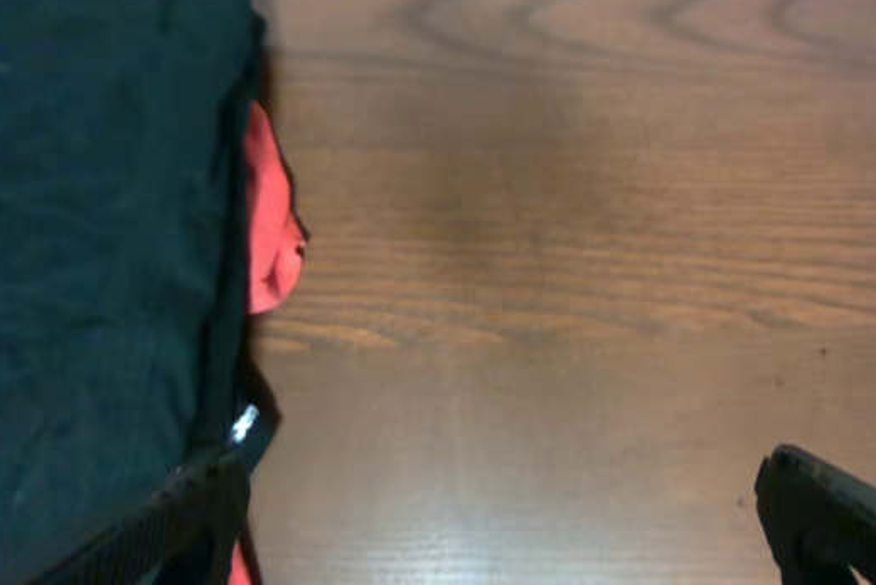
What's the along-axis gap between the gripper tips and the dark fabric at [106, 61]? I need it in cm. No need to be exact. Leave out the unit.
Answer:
28
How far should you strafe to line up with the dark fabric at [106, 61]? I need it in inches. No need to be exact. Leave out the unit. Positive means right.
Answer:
-9
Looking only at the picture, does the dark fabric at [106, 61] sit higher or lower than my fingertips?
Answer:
higher
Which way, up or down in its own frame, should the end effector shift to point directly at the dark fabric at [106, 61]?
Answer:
up
